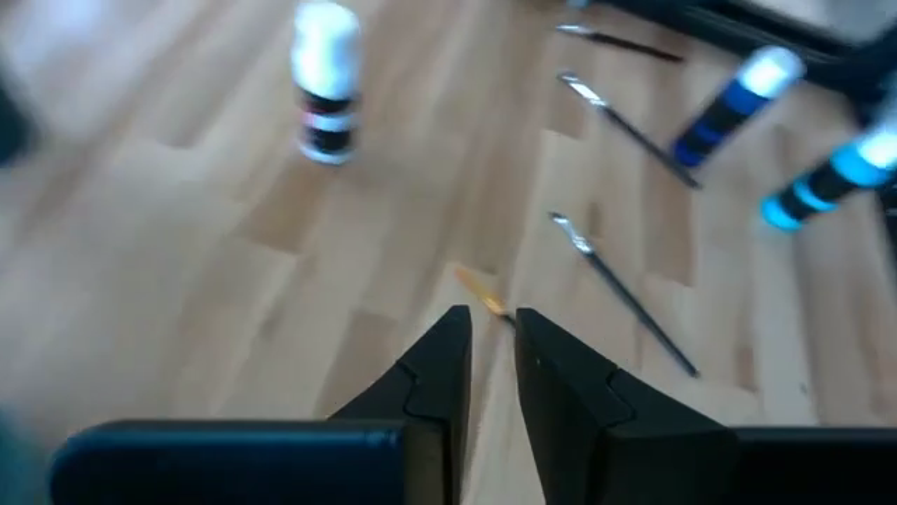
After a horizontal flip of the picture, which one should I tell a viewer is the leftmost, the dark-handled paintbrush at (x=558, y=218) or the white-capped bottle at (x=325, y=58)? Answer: the dark-handled paintbrush
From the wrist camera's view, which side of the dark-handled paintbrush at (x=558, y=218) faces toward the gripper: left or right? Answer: left
